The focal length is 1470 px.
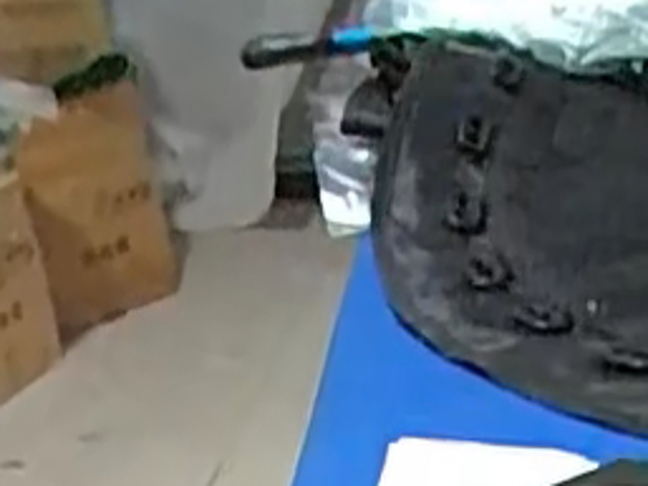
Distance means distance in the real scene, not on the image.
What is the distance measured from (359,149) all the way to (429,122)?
0.290 feet

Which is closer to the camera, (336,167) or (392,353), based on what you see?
(392,353)

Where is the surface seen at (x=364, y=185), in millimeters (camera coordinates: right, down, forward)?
(31, -44, 1133)

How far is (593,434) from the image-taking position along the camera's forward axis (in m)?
0.705

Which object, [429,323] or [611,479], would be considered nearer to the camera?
[611,479]

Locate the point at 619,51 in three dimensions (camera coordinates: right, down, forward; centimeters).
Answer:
(24.3, -15.8, 121.2)

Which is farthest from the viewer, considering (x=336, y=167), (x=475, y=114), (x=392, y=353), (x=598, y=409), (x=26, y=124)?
(x=26, y=124)

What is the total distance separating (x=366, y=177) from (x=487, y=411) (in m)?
0.363

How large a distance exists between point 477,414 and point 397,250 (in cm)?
18.0

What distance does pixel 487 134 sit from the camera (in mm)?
1038

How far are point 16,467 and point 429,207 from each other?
1.801 m

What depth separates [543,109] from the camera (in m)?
1.013

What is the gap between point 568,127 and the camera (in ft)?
3.353

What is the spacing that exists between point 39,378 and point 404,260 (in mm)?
2106

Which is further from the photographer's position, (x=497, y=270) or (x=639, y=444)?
(x=497, y=270)

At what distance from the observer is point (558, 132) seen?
3.384 feet

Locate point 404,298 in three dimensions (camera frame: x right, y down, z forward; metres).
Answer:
(0.051, 0.035, 0.921)

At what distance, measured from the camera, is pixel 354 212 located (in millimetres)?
1114

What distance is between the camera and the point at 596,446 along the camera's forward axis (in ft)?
2.271

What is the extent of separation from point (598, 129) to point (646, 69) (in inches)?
6.03

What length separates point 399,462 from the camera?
0.693 meters

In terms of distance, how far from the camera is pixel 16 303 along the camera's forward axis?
293.4 cm

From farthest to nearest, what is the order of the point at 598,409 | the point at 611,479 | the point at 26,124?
1. the point at 26,124
2. the point at 598,409
3. the point at 611,479
